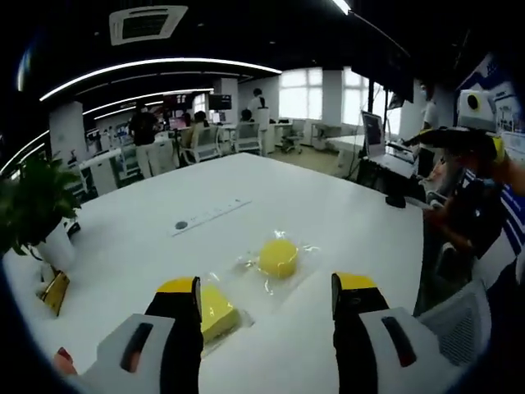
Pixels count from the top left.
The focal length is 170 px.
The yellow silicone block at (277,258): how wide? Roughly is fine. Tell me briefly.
Looks like 7 cm.
